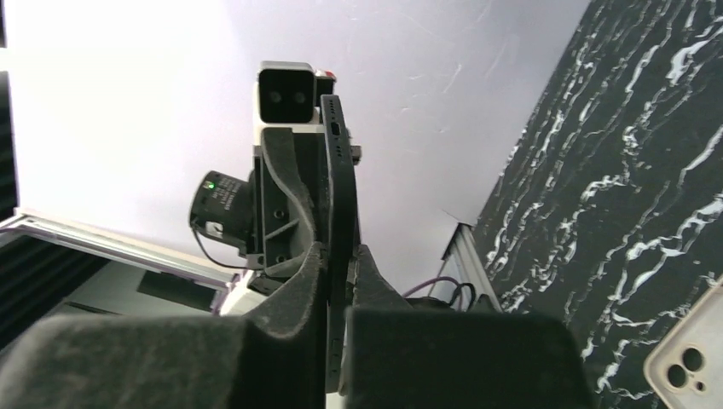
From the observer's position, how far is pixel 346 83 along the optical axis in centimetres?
67.5

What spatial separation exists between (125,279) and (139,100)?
3.05 metres

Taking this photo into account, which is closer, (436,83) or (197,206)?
(197,206)

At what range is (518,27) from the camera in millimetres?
617

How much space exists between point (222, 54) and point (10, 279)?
2.93 metres

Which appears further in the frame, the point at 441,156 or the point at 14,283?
the point at 14,283

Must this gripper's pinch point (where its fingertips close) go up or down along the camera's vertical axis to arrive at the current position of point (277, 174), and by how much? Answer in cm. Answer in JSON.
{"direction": "up", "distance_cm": 3.8}

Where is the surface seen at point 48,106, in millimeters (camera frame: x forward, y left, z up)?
(713, 613, 198)

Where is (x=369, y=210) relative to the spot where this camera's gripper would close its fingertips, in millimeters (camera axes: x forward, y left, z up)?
(635, -23, 14)

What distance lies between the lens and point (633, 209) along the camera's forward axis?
36.1 centimetres

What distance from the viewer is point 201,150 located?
735 millimetres

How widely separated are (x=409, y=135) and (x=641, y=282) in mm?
462

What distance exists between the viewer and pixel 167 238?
829mm

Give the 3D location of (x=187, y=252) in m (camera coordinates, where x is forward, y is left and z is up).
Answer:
(0.842, 0.401, -0.101)

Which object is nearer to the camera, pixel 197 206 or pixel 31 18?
pixel 197 206

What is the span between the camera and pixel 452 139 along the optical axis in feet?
2.32

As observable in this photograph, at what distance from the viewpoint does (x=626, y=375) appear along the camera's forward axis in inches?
12.40

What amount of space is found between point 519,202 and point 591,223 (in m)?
0.17

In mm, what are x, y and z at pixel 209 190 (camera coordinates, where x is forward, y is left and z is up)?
(313, 130, 15)

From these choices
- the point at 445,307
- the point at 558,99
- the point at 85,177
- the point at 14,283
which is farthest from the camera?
the point at 14,283

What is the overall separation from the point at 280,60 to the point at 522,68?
1.403 feet

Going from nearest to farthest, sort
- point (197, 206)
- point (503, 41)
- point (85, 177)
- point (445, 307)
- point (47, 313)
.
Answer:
point (197, 206) < point (445, 307) < point (503, 41) < point (85, 177) < point (47, 313)

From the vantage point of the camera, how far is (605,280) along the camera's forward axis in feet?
1.21

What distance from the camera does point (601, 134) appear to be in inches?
17.41

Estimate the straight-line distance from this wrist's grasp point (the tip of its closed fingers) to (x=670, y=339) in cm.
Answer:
29.7

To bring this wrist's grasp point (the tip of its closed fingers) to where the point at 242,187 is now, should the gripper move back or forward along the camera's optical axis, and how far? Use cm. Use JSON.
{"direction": "forward", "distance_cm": 17.4}

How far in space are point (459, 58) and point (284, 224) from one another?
534mm
